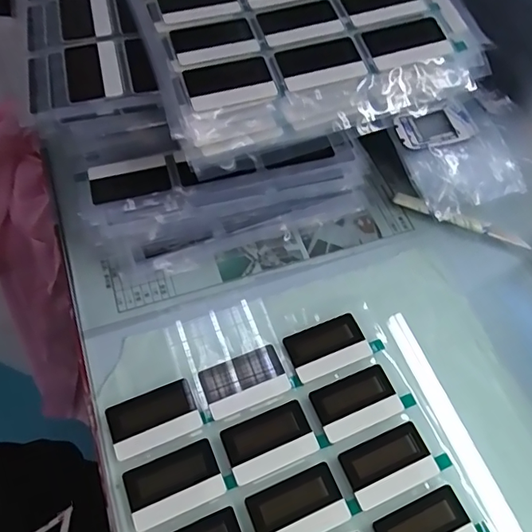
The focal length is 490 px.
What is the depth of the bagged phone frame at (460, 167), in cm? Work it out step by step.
Edge pixels: (408, 176), (506, 143)
Real size ≈ 7.8 cm
Size in the image = √((506 − 408)² + (176 − 143)²) = 103 px
Distance = focal length × real size / size in the image = 490 × 7.8 / 103 = 37.1 cm
